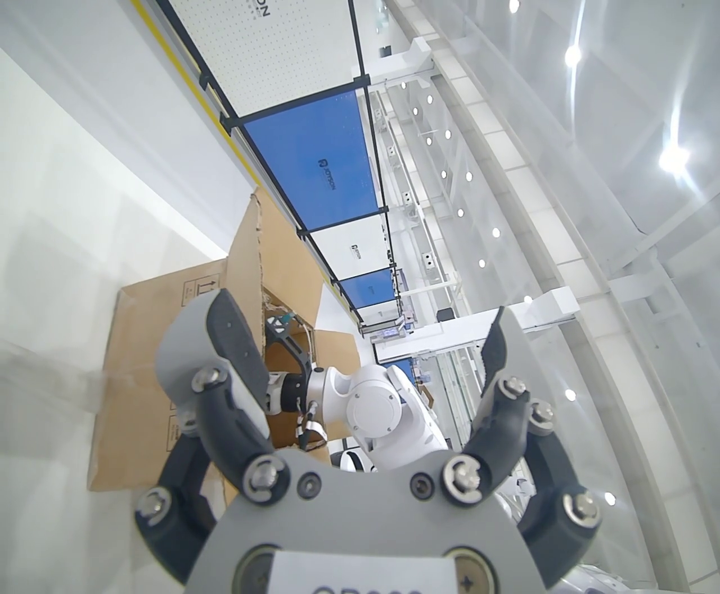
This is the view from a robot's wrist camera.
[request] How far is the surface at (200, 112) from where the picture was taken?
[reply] approx. 1.72 m
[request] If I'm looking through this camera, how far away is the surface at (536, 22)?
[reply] approx. 4.81 m
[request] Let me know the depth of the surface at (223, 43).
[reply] approx. 1.56 m
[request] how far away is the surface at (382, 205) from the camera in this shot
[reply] approx. 3.16 m
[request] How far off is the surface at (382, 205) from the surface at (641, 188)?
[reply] approx. 4.83 m
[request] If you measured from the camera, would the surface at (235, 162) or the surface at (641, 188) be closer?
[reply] the surface at (235, 162)
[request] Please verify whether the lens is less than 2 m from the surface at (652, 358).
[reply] no
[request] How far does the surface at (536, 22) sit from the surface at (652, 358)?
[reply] approx. 7.05 m
